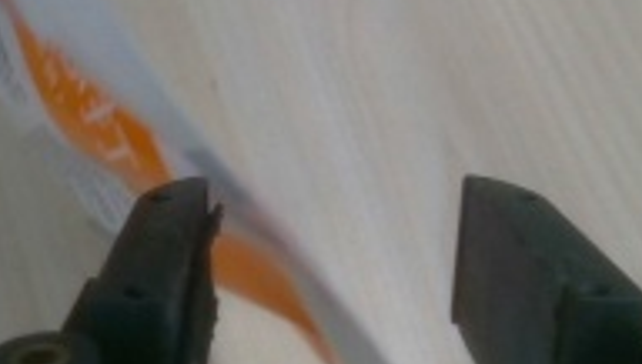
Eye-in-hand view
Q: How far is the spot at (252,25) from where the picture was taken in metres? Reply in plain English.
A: 0.268 m, roughly.
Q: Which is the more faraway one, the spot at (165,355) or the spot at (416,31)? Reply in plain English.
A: I'd go with the spot at (416,31).
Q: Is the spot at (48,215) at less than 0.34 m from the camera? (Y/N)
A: Y.
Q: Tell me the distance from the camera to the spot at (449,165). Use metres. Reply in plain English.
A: It's roughly 0.264 m from the lens.
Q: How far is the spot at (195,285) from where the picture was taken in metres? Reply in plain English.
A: The camera is 0.084 m from the spot at (195,285).
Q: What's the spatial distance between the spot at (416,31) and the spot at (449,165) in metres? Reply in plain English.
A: I get 0.052 m.
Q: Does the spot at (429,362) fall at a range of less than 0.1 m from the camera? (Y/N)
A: N.
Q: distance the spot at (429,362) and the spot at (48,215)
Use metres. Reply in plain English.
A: Somewhere around 0.138 m.
